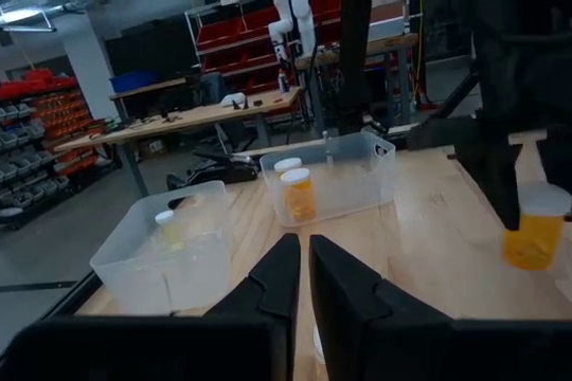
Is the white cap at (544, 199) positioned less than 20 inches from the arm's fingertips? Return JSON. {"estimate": true}
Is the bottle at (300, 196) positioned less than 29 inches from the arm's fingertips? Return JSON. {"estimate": true}
